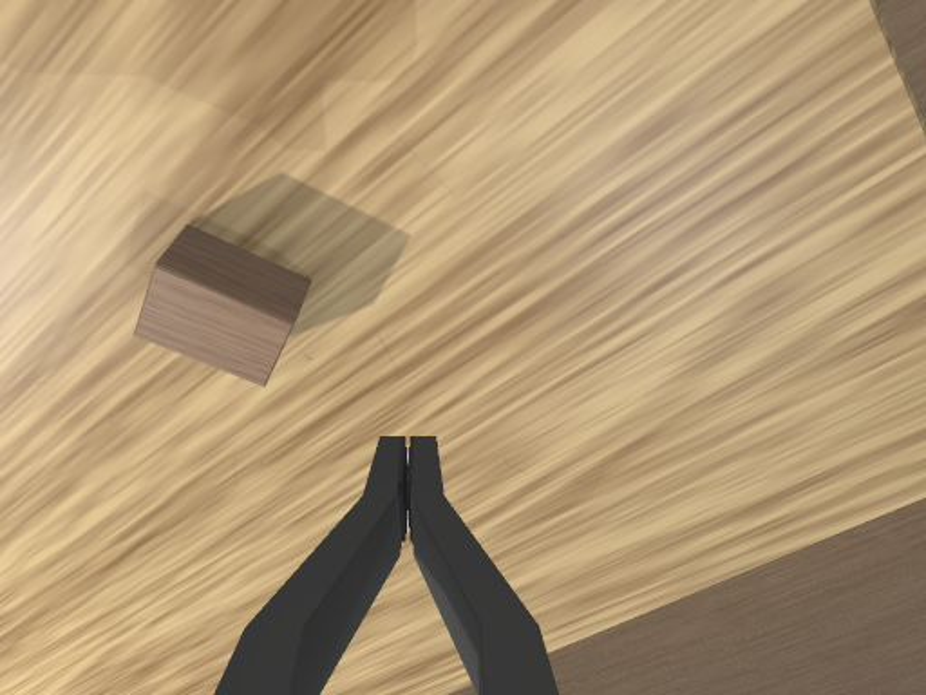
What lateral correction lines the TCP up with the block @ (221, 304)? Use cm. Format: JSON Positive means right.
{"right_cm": -7.0}
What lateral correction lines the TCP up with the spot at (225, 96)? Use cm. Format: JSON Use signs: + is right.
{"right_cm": -6.5}
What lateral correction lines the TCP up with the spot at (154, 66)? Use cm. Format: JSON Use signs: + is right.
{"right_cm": -8.6}
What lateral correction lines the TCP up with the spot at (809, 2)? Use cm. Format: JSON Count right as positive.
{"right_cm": 12.1}
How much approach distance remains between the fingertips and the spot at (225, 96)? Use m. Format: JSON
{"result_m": 0.116}
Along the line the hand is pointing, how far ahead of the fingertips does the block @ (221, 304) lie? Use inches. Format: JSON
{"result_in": 3.3}
